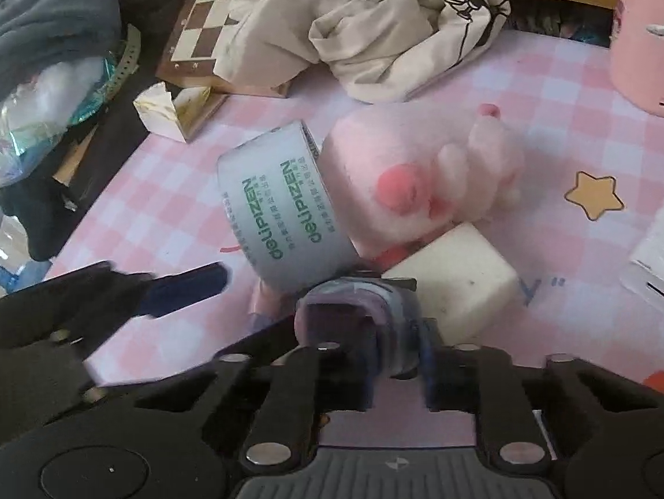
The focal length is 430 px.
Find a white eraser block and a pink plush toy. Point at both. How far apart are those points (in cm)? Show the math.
White eraser block: pixel (465, 280), depth ≈ 19.4 cm
Pink plush toy: pixel (407, 170), depth ≈ 17.4 cm
Offset in the image plane ≈ 5.4 cm
Depth offset = 19.4 - 17.4 = 2.0 cm
Straight-line distance = sqrt(offset in the image plane^2 + depth offset^2) = sqrt(5.4^2 + 2.0^2) = 5.8 cm
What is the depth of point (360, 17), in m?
0.291
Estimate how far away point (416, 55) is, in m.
0.308
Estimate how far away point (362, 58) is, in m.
0.318
